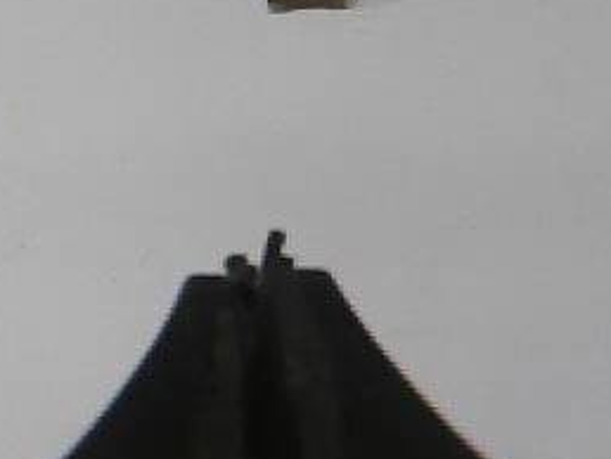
Operator: Is the spot at pixel (261, 287) nearer to the camera than the spot at pixel (22, 169), or the other way round?
[1] the spot at pixel (261, 287) [2] the spot at pixel (22, 169)
Robot: [1] the spot at pixel (261, 287)
Operator: Looking at this photo, would you say the spot at pixel (420, 164) is nearer to the camera than the spot at pixel (351, 424)?
[1] No [2] Yes
Robot: [1] No
Operator: Is the spot at pixel (455, 304) out past 7 inches from the camera?
[1] No [2] Yes
Robot: [2] Yes
Operator: What is the true 3D distance from the spot at pixel (583, 320) to the spot at pixel (126, 86)?
[1] 7 inches [2] 11 inches
Robot: [1] 7 inches
Operator: From the spot at pixel (22, 169), how far is the spot at pixel (455, 304)?
[1] 6 inches [2] 4 inches
Robot: [1] 6 inches
Operator: please estimate depth for the spot at pixel (126, 86)
[1] 33 inches [2] 9 inches [3] 17 inches [4] 64 inches
Robot: [3] 17 inches
Operator: What's the spatial distance between the spot at pixel (351, 424) and the spot at pixel (420, 164)?
[1] 26 inches [2] 7 inches [3] 13 inches [4] 49 inches
Robot: [3] 13 inches
Operator: Work out how far the spot at pixel (583, 320) is from the camera's viewpoint.
[1] 8 inches [2] 15 inches [3] 30 inches [4] 4 inches
Robot: [2] 15 inches
